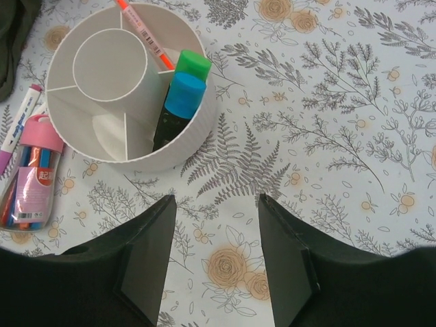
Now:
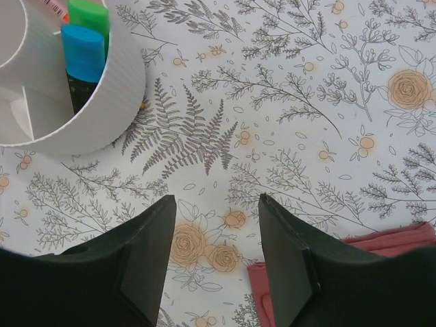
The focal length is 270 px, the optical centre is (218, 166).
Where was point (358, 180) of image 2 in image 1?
[396, 234]
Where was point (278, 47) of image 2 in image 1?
[335, 102]
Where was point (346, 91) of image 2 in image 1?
[393, 151]
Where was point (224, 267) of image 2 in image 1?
[260, 294]
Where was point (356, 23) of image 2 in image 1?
[409, 91]
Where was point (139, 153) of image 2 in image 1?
[196, 178]
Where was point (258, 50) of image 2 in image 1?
[316, 102]
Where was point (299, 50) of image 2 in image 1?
[353, 107]
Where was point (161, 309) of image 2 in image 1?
[195, 324]
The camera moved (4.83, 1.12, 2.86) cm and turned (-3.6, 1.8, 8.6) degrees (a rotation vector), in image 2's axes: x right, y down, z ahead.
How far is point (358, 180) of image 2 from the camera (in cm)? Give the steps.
In image 1: (396, 234)
Lens distortion: small
With the camera's turn undone = (396, 234) rotated by (3.6, -1.8, -8.6) degrees = (389, 189)
Shift in x = 389 - 358 = 31 px
Pixels from centre = 389 - 218 = 171 px
Depth = (focal length * move right - pixels from centre * move ahead) / shift = (270 * 4.83 - 171 * 2.86) / 31 = (1304.1 - 489.06) / 31 = 815.04 / 31 = 26.3 cm
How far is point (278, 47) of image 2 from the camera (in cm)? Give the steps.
In image 1: (335, 102)
Lens distortion: small
With the camera's turn undone = (335, 102) rotated by (3.6, -1.8, -8.6) degrees = (315, 68)
Shift in x = 315 - 278 = 37 px
Pixels from centre = 315 - 218 = 97 px
Depth = (focal length * move right - pixels from centre * move ahead) / shift = (270 * 4.83 - 97 * 2.86) / 37 = (1304.1 - 277.42) / 37 = 1026.68 / 37 = 27.7 cm
